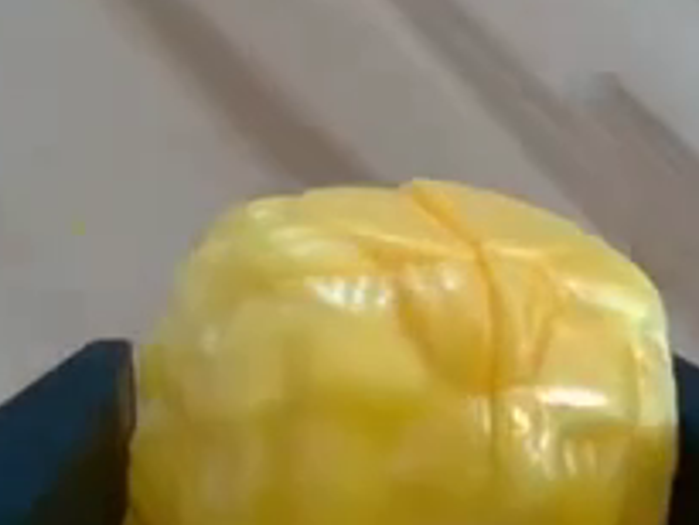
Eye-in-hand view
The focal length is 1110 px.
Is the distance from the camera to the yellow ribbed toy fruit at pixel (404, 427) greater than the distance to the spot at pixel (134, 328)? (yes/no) No.
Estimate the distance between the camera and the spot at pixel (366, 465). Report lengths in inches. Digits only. 3.1
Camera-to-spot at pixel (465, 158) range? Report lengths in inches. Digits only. 9.2
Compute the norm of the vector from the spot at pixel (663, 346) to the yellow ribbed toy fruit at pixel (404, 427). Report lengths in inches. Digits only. 0.9
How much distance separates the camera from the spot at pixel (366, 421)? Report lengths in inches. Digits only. 3.1
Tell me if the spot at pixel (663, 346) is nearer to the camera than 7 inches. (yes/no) Yes.
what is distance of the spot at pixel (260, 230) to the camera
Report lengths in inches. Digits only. 3.5
